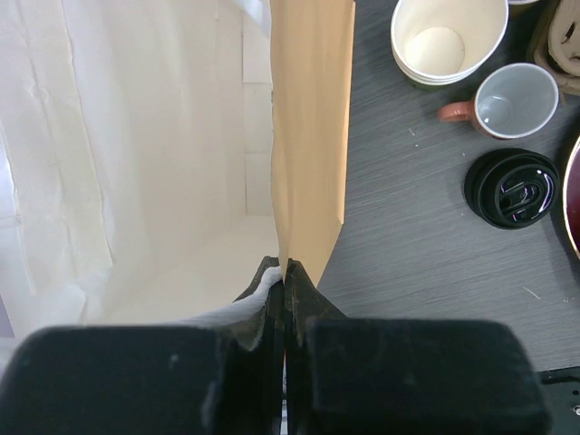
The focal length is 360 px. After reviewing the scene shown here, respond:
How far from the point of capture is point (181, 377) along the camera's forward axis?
1.23 inches

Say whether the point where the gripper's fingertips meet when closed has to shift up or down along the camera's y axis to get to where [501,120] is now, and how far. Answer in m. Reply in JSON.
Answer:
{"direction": "up", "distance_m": 0.121}

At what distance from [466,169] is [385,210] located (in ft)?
0.35

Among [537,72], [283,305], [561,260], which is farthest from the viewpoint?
[561,260]

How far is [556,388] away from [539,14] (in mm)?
436

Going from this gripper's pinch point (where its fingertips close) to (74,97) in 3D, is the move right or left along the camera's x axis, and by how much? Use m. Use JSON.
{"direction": "left", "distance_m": 0.172}

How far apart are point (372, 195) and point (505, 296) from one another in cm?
20.5

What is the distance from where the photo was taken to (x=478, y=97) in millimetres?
339

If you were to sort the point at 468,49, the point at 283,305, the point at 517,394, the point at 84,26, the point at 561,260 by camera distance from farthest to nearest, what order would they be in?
the point at 561,260
the point at 468,49
the point at 84,26
the point at 283,305
the point at 517,394

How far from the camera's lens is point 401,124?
0.45 m

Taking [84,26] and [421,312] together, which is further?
[421,312]

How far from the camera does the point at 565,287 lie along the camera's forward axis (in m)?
0.42

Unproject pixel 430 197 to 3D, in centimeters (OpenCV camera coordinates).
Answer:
(17.5, -2.8, 44.7)

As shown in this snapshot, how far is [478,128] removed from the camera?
362 millimetres

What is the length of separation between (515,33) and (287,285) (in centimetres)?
44.1

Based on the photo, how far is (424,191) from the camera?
44.8 centimetres

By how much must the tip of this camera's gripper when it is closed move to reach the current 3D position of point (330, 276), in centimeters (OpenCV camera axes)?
(5.9, 6.2, 35.0)

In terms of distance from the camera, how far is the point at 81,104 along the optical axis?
287mm

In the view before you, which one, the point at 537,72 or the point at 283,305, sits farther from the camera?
the point at 537,72

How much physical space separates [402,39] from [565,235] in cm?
29.2

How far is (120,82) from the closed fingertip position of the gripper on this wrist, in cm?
24.0

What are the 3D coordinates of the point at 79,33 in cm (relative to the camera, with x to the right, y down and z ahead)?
(-16.8, -14.7, 27.9)

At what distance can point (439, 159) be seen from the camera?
43.8 centimetres

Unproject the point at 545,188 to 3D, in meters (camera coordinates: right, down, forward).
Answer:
(0.270, -0.032, 0.374)

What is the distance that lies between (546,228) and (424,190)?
144 millimetres

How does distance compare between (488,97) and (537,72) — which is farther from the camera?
(488,97)

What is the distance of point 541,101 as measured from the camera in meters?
0.33
